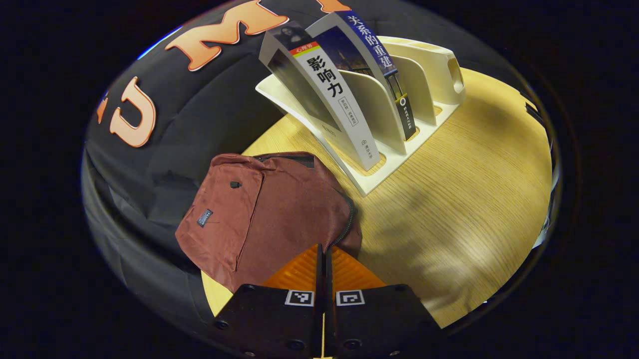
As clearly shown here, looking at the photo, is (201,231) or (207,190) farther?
(207,190)

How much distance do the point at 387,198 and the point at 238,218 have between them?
0.800 feet

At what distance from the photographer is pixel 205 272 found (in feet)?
0.63

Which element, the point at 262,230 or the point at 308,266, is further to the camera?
the point at 262,230

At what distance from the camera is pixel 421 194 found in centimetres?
17.1

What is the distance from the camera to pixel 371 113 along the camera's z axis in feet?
0.61

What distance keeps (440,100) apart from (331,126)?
24.7cm

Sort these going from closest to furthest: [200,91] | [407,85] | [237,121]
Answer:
[407,85], [200,91], [237,121]

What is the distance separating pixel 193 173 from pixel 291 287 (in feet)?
2.15

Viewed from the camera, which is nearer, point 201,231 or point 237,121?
point 201,231

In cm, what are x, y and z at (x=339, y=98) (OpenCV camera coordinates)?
(2.2, -9.8, 14.4)

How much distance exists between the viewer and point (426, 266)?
0.399ft

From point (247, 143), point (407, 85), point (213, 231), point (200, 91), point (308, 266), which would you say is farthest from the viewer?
point (247, 143)

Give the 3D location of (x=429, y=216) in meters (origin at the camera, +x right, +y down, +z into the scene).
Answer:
(0.130, 0.046, 0.152)

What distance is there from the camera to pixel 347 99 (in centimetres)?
14.7

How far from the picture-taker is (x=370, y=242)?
17.4 centimetres

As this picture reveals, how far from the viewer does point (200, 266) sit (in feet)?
0.66

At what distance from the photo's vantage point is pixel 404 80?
16.8 centimetres

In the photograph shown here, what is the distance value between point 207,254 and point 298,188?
0.794 ft

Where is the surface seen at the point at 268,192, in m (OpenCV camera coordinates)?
(-0.078, 0.018, 0.238)

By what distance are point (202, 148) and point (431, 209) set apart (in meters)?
0.65

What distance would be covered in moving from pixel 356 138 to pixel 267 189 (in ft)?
0.51

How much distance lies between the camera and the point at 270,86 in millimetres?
251
